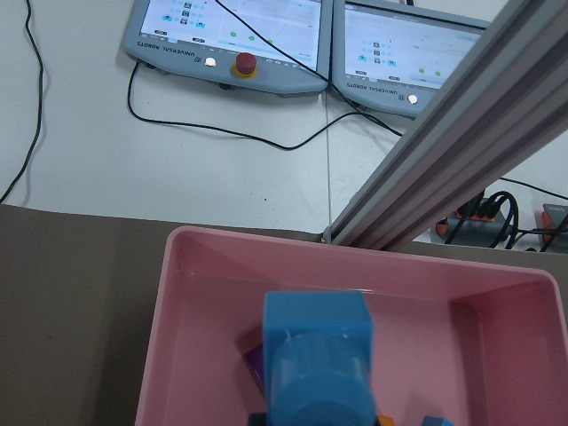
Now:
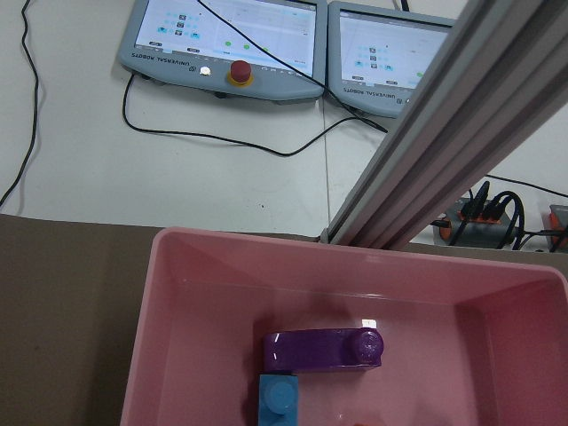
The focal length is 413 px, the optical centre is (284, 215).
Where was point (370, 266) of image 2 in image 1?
[371, 266]
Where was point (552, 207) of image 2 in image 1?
[545, 206]
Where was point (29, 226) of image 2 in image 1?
[40, 218]
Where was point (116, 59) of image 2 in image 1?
[121, 47]
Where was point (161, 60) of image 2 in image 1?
[166, 50]
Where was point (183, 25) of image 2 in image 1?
[188, 13]
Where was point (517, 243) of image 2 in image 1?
[511, 241]
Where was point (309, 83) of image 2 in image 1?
[313, 77]
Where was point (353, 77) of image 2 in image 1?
[356, 72]
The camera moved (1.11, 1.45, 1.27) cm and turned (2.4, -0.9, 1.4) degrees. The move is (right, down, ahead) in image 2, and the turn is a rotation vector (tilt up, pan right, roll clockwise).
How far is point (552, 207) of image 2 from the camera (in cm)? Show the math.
Same point in image 1: (545, 206)
Lens distortion: small
Without the rotation = (545, 206) rotated by (-2.4, 0.9, -1.4) degrees = (554, 217)
Parallax in y = 217 - 207 = 10 px
Pixels from centre = 217 - 215 = 2 px
Depth = (focal length * move down - pixels from centre * move ahead) / parallax = (413 * 1.45 - 2 * 1.27) / 10 = (598.85 - 2.54) / 10 = 596.31 / 10 = 59.6 cm
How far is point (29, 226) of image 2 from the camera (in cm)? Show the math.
Same point in image 1: (40, 218)
Lens distortion: small
Without the rotation = (40, 218) rotated by (-2.4, 0.9, -1.4) degrees = (49, 241)
Parallax in x = 49 - 29 = 20 px
Pixels from centre = 49 - 284 = -235 px
Depth = (focal length * move right - pixels from centre * move ahead) / parallax = (413 * 1.11 - (-235) * 1.27) / 20 = (458.43 - (-298.45)) / 20 = 756.88 / 20 = 37.8 cm
